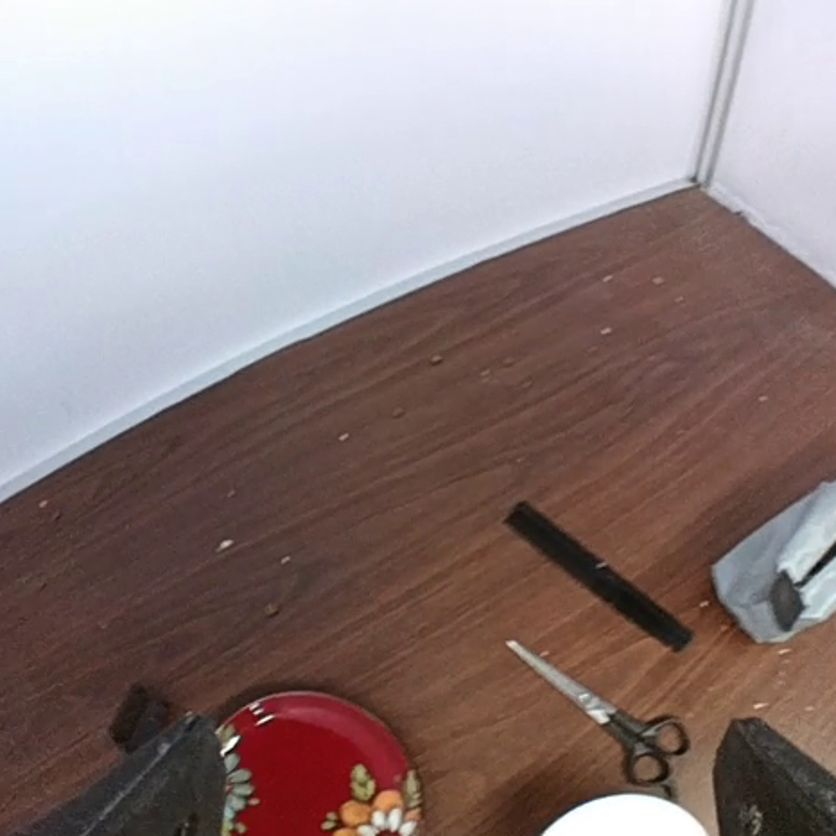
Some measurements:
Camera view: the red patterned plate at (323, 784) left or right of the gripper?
left
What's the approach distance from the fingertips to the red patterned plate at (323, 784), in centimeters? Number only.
16.5
